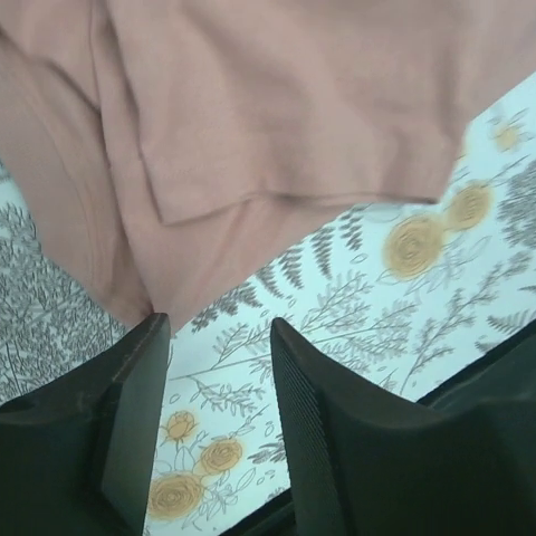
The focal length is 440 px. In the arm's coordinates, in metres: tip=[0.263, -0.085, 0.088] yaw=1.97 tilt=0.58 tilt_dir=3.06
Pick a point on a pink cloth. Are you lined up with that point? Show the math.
Pink cloth: at (296, 102)
Where the gripper would land: (179, 262)
Error right in the picture ~ 0.051 m
Error up in the picture ~ 0.071 m
Picture right, in the arm's axes = (cos(yaw), sin(yaw)) = (cos(1.97), sin(1.97)) = (-0.389, 0.921)
Picture up, in the arm's axes = (-sin(yaw), cos(yaw)) = (-0.921, -0.389)
Move = error right * picture right + error up * picture up = 0.051 * (-0.389, 0.921) + 0.071 * (-0.921, -0.389) = (-0.085, 0.019) m
Goal = tip + move = (0.263, -0.085) + (-0.085, 0.019) = (0.178, -0.066) m
Distance to move = sqrt((-0.085)**2 + 0.019**2) = 0.087 m
Lined up (within 0.02 m)? 0.087 >= 0.02, so no
